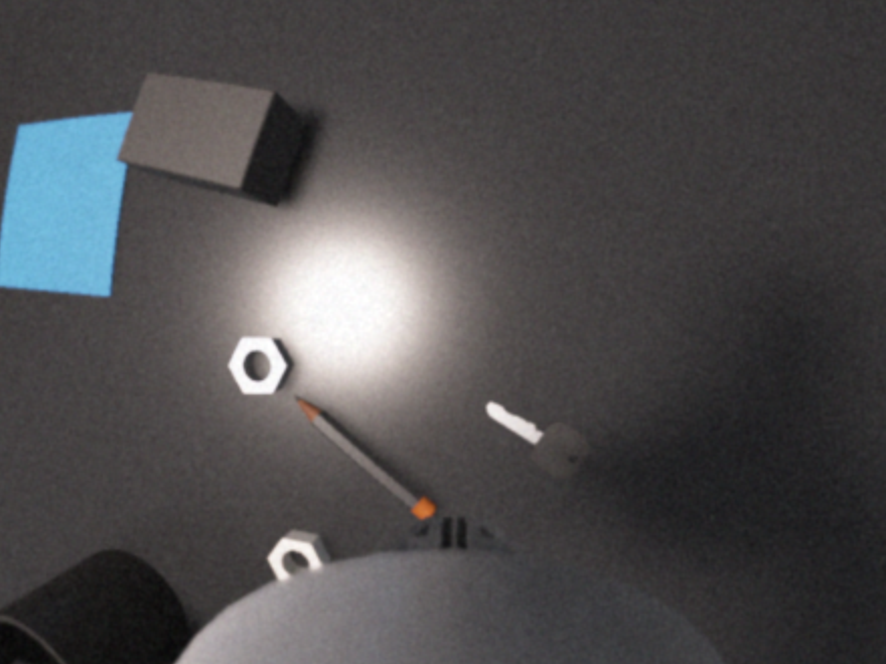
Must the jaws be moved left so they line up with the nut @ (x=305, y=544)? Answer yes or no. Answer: yes
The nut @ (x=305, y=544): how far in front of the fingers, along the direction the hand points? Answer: Looks like 11.8 cm.
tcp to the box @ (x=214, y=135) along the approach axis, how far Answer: Roughly 9.7 cm ahead of the tips.
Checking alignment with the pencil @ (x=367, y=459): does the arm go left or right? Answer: Confirmed: left.
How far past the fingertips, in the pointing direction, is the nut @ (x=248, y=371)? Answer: Looks like 13.0 cm.
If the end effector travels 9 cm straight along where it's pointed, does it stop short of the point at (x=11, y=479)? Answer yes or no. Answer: yes
